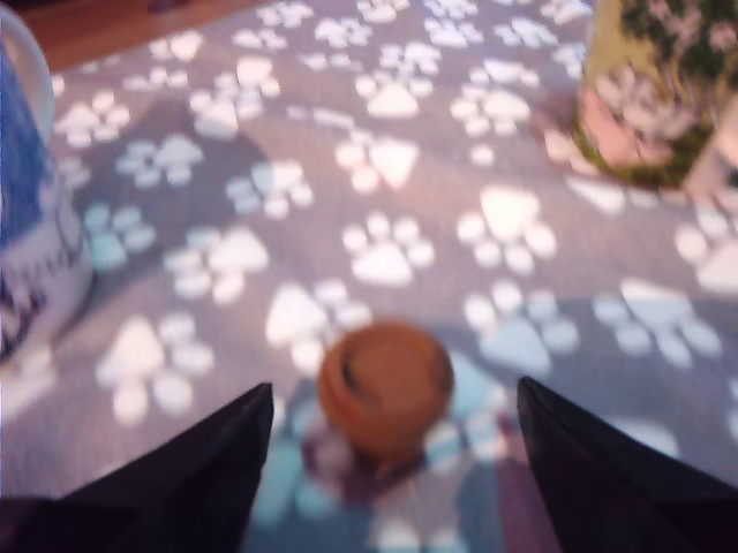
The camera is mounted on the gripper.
> What's the z-distance of the paw-print table cloth near 381,160 from the camera in m? Round it.
0.19
> What's the grasp width for the small brown coffee capsule in m? Round it.
0.03
